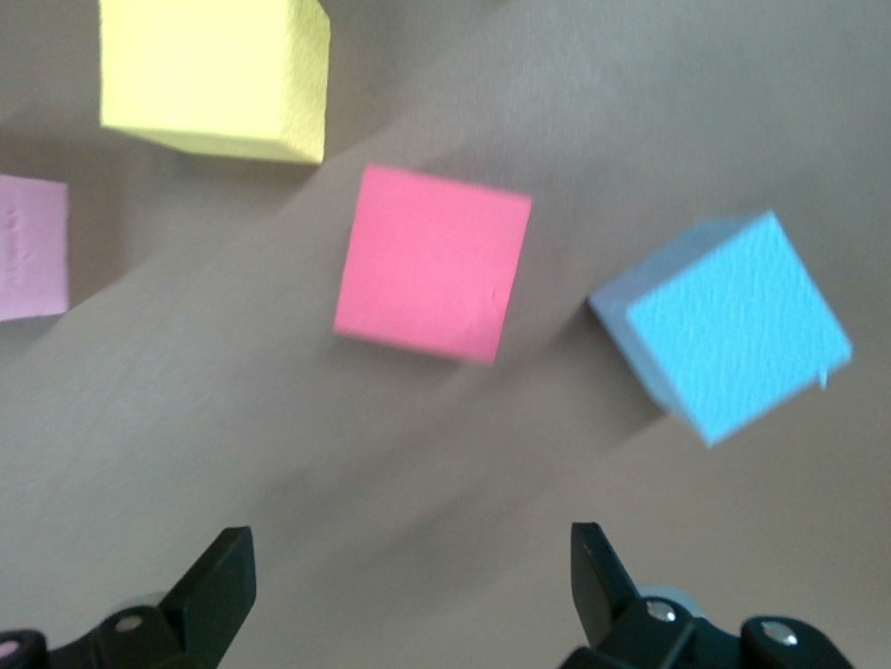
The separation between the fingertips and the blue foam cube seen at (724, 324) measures 12.7 centimeters.
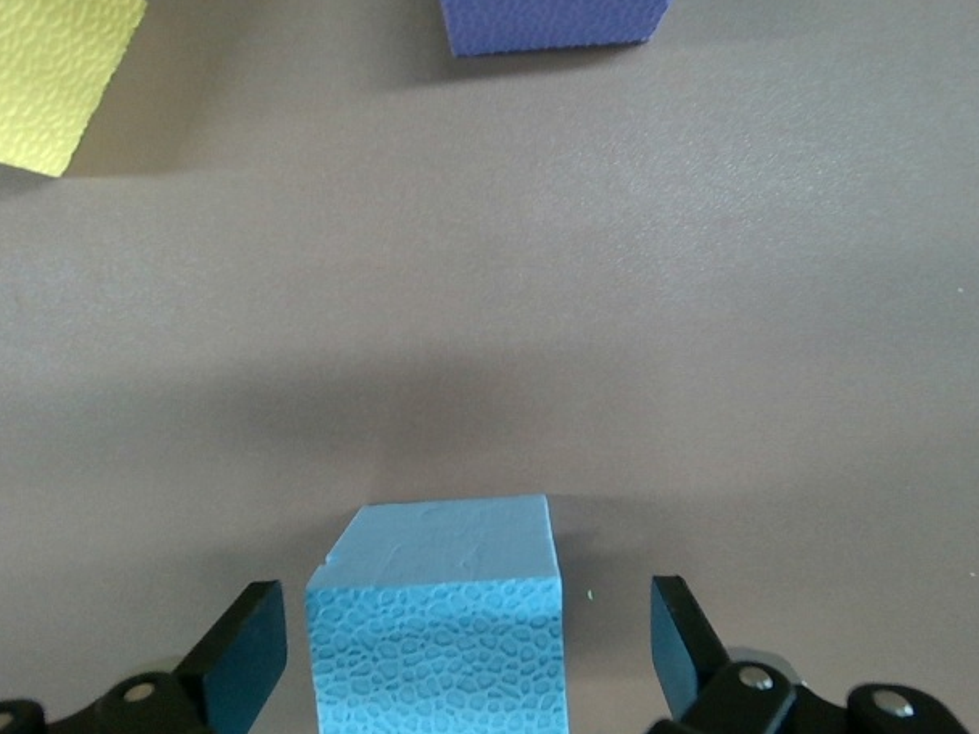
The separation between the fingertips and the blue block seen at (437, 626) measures 2.6 centimeters.
